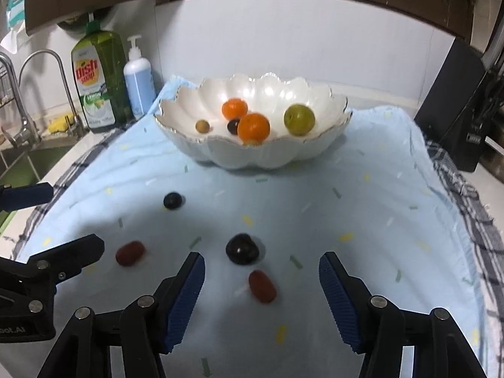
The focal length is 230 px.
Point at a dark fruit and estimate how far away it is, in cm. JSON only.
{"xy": [240, 250], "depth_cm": 18.5}
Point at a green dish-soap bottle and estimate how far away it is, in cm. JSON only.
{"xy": [98, 57], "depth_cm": 30.2}
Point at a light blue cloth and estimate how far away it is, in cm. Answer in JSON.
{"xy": [372, 201], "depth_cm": 25.0}
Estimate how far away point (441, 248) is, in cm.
19.1
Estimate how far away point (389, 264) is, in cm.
18.5
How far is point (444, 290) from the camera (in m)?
0.155
